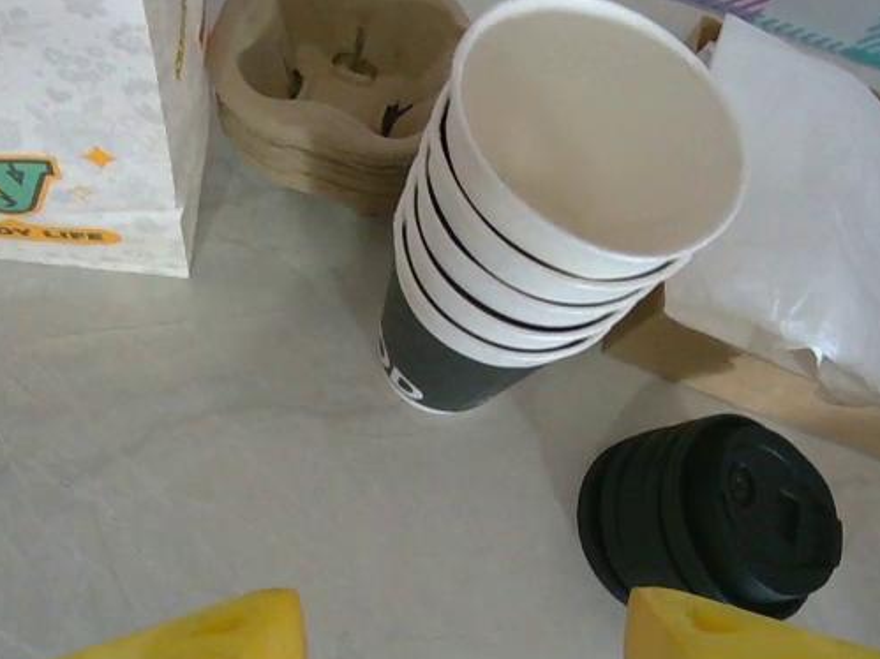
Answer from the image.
To put the cardboard carrier @ 320,64 where the napkin box @ 857,258 is, should it go right or left in the photo? right
If the cardboard carrier @ 320,64 is your reference, is the napkin box @ 857,258 up or down in this image? down
